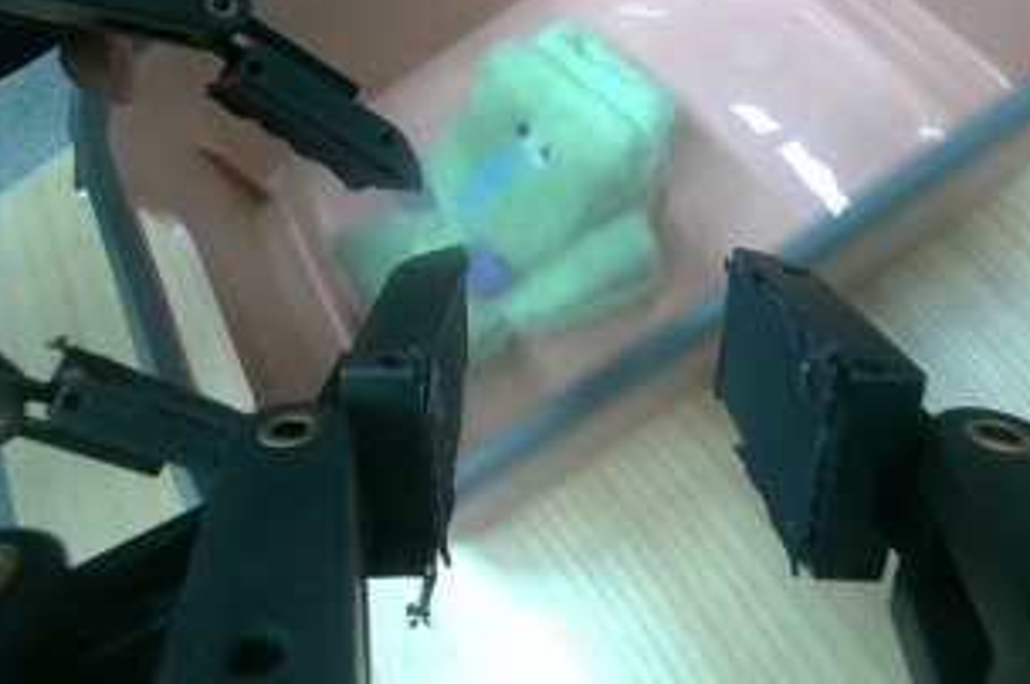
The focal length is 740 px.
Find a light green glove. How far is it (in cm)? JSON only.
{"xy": [553, 194], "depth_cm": 21.4}
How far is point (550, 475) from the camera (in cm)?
22.0
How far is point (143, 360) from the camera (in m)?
0.184
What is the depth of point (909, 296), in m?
0.223
